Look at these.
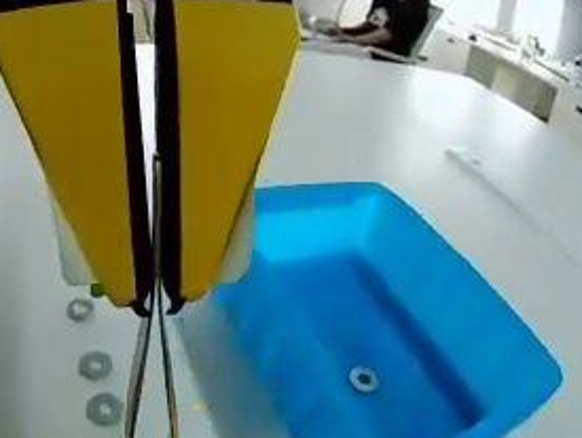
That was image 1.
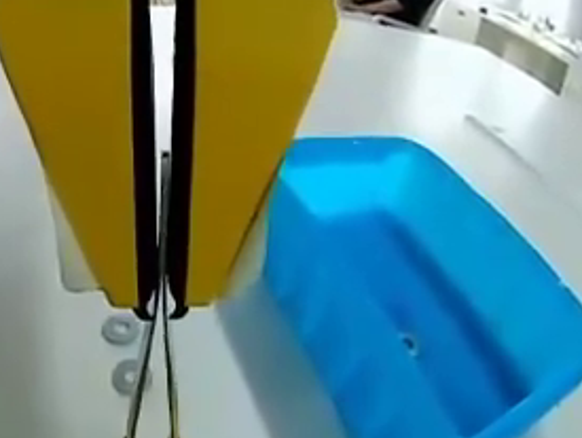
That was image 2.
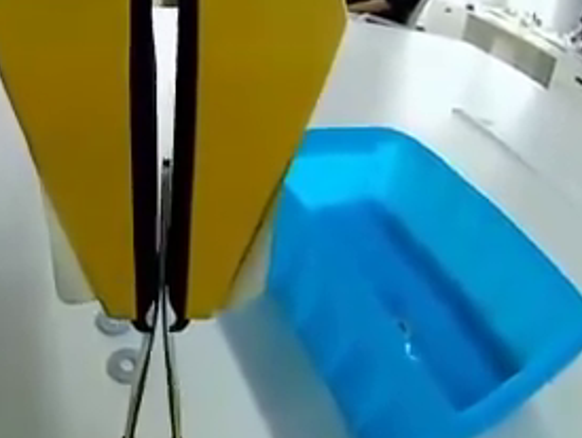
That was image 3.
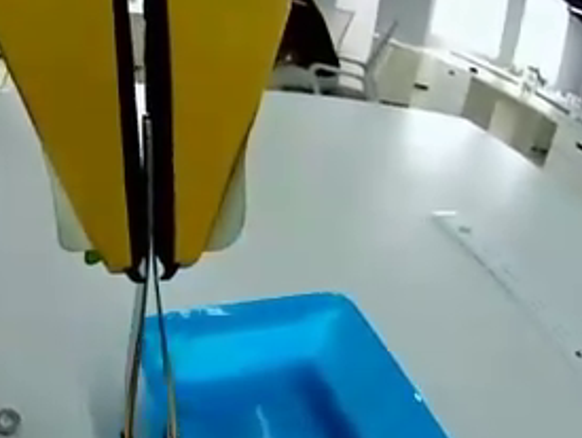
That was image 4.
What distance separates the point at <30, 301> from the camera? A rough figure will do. From the viewpoint of this photo, the point at <30, 301> is 10 inches away.
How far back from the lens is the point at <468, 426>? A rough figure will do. The point at <468, 426> appears at a camera distance of 10 inches.
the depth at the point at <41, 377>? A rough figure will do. Seen from the camera, the point at <41, 377> lies at a depth of 8 inches.
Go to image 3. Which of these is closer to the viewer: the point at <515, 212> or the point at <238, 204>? Comparing the point at <515, 212> with the point at <238, 204>, the nearer to the camera is the point at <238, 204>.
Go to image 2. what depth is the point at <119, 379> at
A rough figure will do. The depth of the point at <119, 379> is 6 inches.
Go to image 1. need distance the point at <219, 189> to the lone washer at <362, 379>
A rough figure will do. From the point at <219, 189> to the lone washer at <362, 379> it is 7 inches.
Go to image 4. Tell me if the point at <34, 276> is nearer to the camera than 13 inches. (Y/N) Y
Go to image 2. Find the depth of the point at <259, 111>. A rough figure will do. Judging by eye, the point at <259, 111> is 3 inches from the camera.
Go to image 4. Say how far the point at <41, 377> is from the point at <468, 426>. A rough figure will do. Measured in 3D, the distance from the point at <41, 377> to the point at <468, 426> is 11 inches.
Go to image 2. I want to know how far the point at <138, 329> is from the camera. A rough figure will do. The point at <138, 329> has a depth from the camera of 7 inches.
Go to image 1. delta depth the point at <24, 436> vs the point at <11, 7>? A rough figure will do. Measured from the camera, the point at <24, 436> sits behind the point at <11, 7> by 3 inches.
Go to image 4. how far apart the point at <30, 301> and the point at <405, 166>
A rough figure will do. distance from the point at <30, 301> to the point at <405, 166> is roughly 21 inches
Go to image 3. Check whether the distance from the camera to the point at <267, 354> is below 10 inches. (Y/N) Y
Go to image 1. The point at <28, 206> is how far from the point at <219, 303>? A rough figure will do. The direct distance between the point at <219, 303> and the point at <28, 206> works out to 6 inches.
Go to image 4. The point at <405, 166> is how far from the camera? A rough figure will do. The scene depth at the point at <405, 166> is 25 inches.
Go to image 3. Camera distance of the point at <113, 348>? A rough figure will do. The point at <113, 348> sits 6 inches from the camera.
